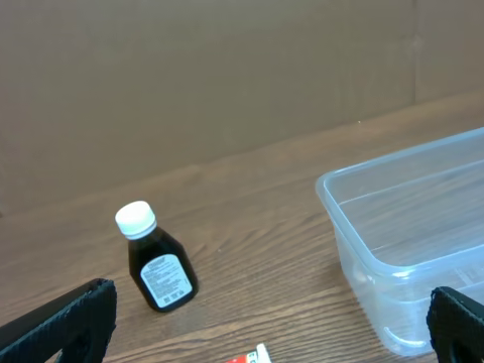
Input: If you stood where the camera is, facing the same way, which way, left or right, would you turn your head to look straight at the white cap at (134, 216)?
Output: Left
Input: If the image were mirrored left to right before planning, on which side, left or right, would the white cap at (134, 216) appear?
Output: Right
